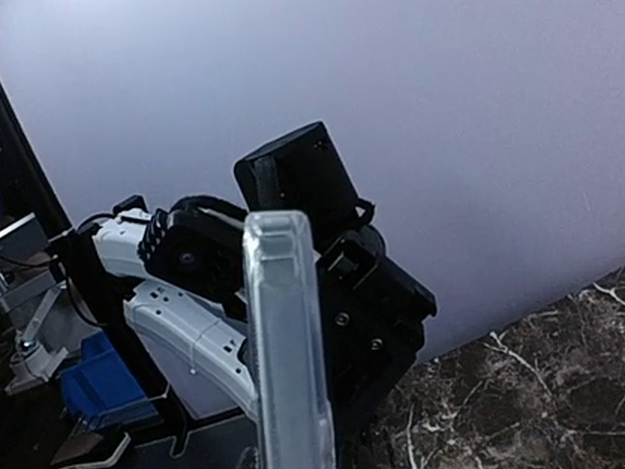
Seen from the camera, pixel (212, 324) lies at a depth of 509 mm.
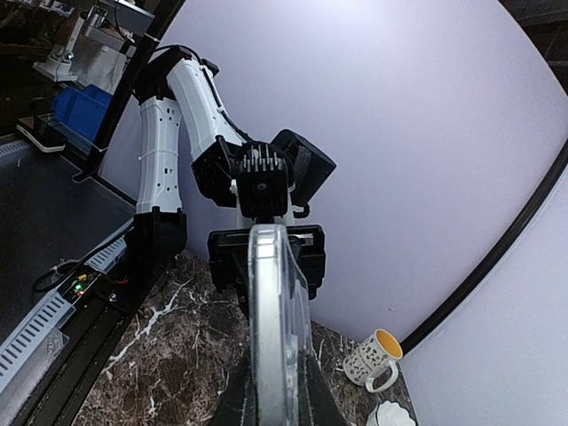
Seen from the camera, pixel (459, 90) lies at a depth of 574 mm.
